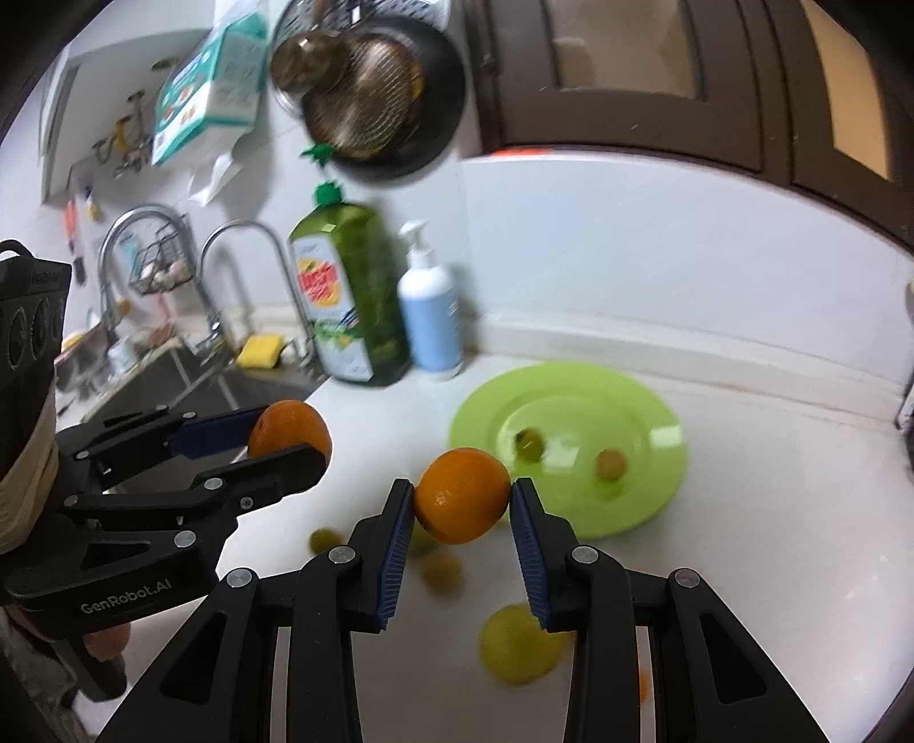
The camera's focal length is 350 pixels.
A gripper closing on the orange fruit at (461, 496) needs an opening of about 3 centimeters.
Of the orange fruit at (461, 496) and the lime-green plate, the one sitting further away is the lime-green plate.
